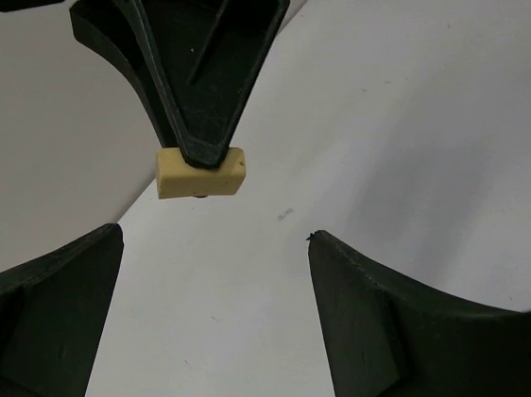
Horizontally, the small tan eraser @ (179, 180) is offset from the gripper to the left.
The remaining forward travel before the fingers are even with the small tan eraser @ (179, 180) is 0.8 cm.
